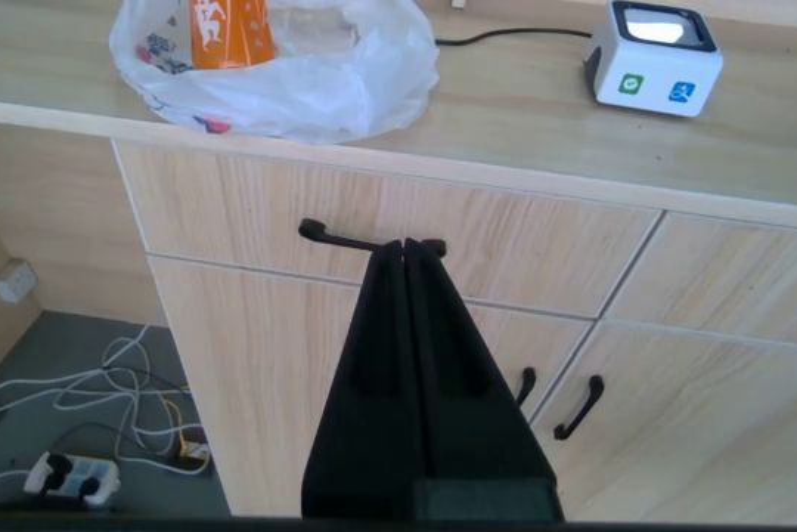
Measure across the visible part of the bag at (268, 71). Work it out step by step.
Real size ≈ 22.7 cm
Edge pixels: (120, 71), (436, 71)
Apparent size = 436 - 120 = 316 px
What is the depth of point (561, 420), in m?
0.61
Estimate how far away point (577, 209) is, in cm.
39.7
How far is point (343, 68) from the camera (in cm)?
31.5
